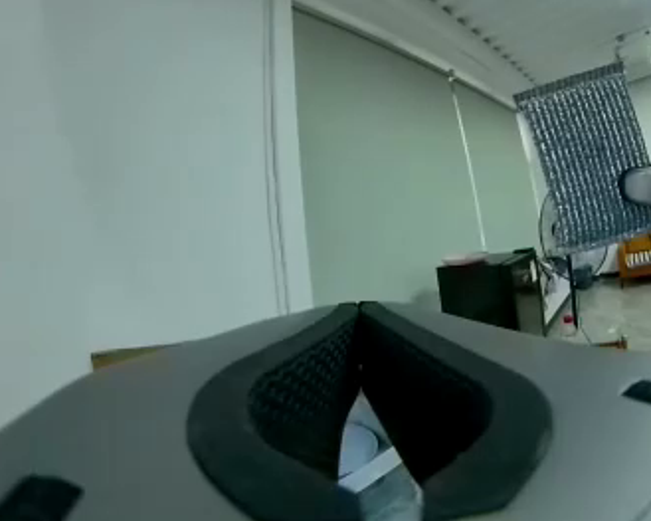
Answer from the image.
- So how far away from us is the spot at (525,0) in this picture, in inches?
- 56.1 inches from the camera.
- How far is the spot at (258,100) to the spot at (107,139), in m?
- Close to 0.548 metres.
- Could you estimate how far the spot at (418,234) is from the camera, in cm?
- Approximately 182.2 centimetres.
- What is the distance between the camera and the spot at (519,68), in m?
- Estimated at 2.662 metres.
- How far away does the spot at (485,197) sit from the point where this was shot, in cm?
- The spot at (485,197) sits about 242.5 centimetres away.
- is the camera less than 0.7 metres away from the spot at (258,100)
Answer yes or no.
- No.
